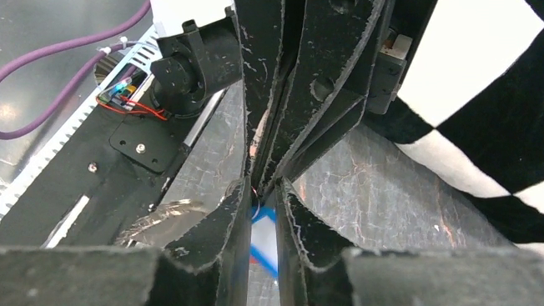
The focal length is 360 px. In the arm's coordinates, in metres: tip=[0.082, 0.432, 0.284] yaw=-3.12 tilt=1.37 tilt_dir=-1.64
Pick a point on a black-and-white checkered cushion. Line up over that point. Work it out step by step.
Black-and-white checkered cushion: at (506, 112)
Spot straight below the gripper: (261, 185)
Error right in the image ≈ 0.346 m
Error up in the image ≈ 0.168 m
Image right, in the arm's axes = (cos(yaw), sin(yaw)) = (cos(-3.12), sin(-3.12)) = (-1.000, -0.022)
Image up, in the arm's axes = (-sin(yaw), cos(yaw)) = (0.022, -1.000)
Move = error right × image right + error up × image up = 0.346 × (-1.000, -0.022) + 0.168 × (0.022, -1.000) = (-0.342, -0.176) m
Target = tip + move = (0.082, 0.432) + (-0.342, -0.176) = (-0.260, 0.256) m
Distance to move = √((-0.342)² + (-0.176)²) = 0.385 m
Lined up already (within 0.02 m)? 0.385 ≥ 0.02, so no
